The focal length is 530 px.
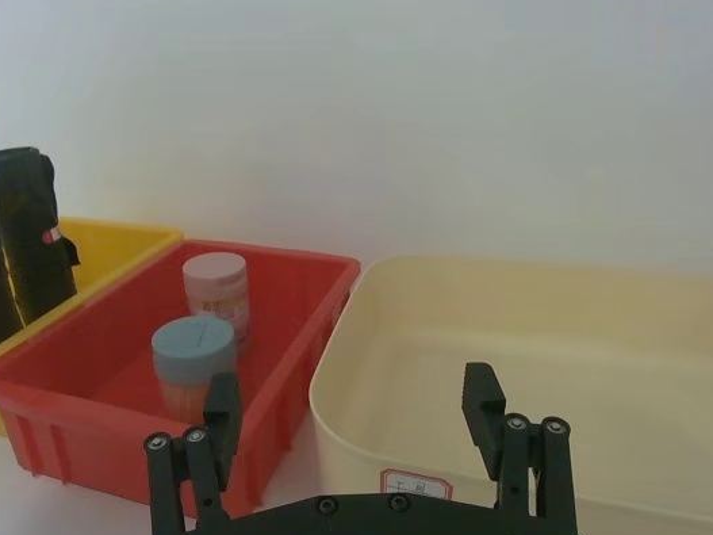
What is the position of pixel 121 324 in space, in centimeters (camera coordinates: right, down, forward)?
(-18.7, 4.5, 41.3)

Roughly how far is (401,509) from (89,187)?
1.893ft

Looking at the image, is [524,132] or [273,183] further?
[273,183]

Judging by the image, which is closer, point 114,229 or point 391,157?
point 391,157

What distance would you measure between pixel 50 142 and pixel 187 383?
0.409 m

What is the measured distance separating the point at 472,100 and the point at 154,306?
32.0cm

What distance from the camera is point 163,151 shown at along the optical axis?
53.7 centimetres

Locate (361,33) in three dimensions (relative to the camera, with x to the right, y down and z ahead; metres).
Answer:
(0.004, -0.195, 0.443)

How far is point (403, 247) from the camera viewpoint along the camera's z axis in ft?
1.681

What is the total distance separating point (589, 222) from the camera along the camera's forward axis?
1.509 feet

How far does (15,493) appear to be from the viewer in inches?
12.21

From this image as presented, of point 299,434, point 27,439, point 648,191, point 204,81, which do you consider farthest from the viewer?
point 204,81

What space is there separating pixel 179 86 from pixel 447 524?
1.618 ft

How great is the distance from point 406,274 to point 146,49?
32.5 centimetres

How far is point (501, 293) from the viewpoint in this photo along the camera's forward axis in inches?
17.91

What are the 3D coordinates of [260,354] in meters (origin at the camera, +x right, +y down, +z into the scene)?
(-0.082, 0.073, 0.448)

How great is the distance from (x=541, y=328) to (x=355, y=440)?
0.639 feet

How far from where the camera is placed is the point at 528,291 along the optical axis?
449 millimetres

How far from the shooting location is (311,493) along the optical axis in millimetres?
324

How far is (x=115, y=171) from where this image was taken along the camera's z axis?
0.562 meters

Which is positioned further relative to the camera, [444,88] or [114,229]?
[114,229]

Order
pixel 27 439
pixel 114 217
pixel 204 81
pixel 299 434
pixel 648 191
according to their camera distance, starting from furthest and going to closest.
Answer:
pixel 114 217 → pixel 204 81 → pixel 648 191 → pixel 299 434 → pixel 27 439

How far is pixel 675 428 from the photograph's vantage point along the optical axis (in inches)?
14.90
